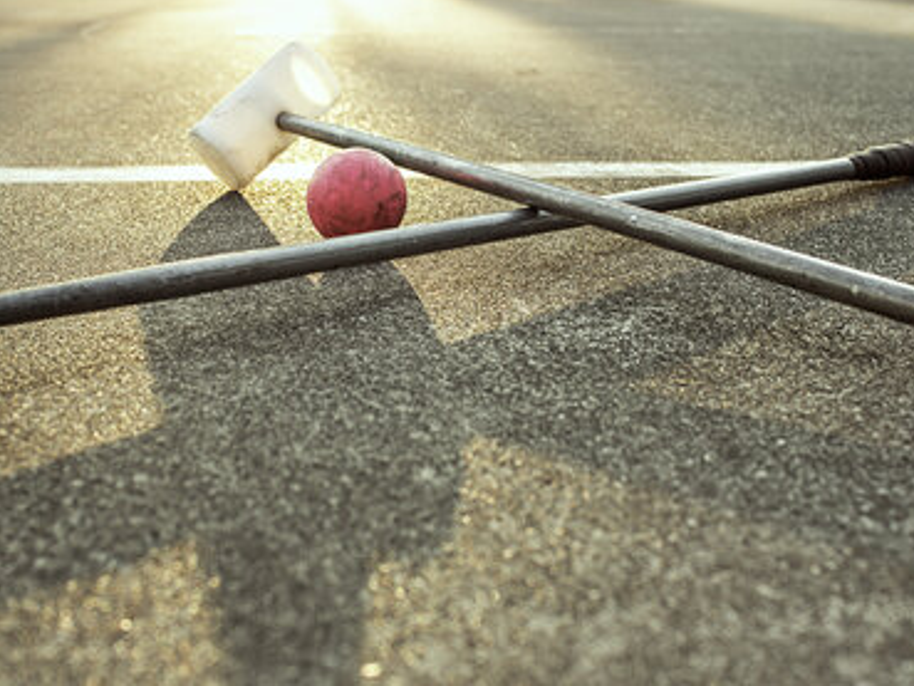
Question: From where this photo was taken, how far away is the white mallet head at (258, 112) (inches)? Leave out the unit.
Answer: 42.5

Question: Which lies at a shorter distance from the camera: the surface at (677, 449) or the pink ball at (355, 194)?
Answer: surface at (677, 449)

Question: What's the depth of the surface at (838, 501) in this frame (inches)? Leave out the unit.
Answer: 26.1

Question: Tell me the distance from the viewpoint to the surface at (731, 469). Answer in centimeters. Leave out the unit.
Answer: 68.2

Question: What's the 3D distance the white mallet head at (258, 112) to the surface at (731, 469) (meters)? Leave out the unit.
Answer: 0.518

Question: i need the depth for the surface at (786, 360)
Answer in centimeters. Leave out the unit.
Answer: 77.5

